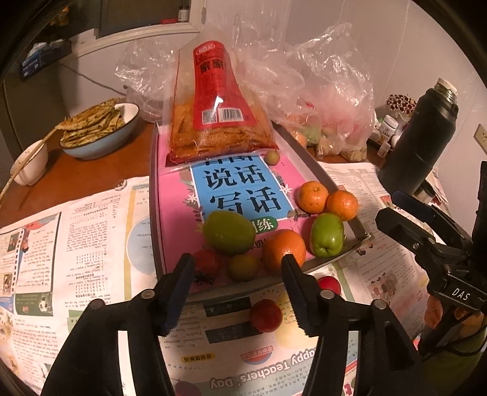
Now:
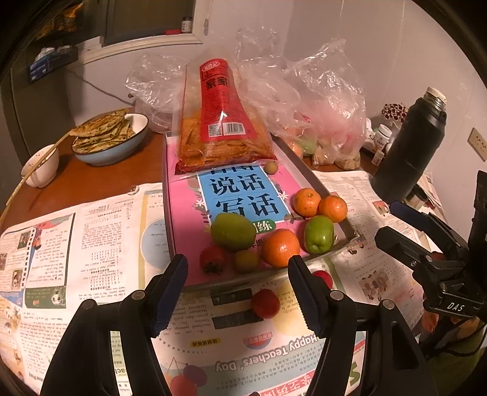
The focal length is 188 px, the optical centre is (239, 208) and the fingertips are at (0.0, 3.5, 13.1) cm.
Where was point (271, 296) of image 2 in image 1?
[272, 306]
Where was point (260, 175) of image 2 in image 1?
[260, 166]
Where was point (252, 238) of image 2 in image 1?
[251, 239]
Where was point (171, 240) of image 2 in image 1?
[158, 241]
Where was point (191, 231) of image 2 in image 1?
[181, 231]
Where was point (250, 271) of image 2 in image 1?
[249, 277]
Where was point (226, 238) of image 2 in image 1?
[222, 239]
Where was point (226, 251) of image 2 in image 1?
[221, 255]
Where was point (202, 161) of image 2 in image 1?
[195, 151]
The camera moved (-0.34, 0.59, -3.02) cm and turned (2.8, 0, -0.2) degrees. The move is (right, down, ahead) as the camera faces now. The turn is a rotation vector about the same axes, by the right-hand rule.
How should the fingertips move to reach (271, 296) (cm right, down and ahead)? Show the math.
Same point in image 1: (272, 306)
Lens distortion: too large to triangulate
Depth by eye ≈ 16.7 cm
Right of the camera ≈ 3.1 cm
Down from the camera ≈ 8.5 cm
From the fingertips = (right, down, depth) - fingertips = (3.1, 8.5, 16.7) - (0.0, 3.5, 13.1) = (3.1, 5.0, 3.6) cm
Between the fingers? no
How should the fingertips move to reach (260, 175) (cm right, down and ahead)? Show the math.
Same point in image 1: (260, 166)
Lens distortion: small
Without the rotation = (260, 166) rotated by (-2.8, 0, 0.2) degrees = (260, 176)
Shift in y = 176 - 175 = 1 px, too small to triangulate
Depth by eye ≈ 31.4 cm
Right of the camera = (x - centre x) × depth / focal length = (260 - 239) × 31.4 / 188 = 3.5 cm
Down from the camera = (y - centre y) × depth / focal length = (175 - 208) × 31.4 / 188 = -5.5 cm
From the fingertips = (right, down, depth) - fingertips = (3.5, -5.5, 31.4) - (0.0, 3.5, 13.1) = (3.5, -9.0, 18.3) cm
Between the fingers? no
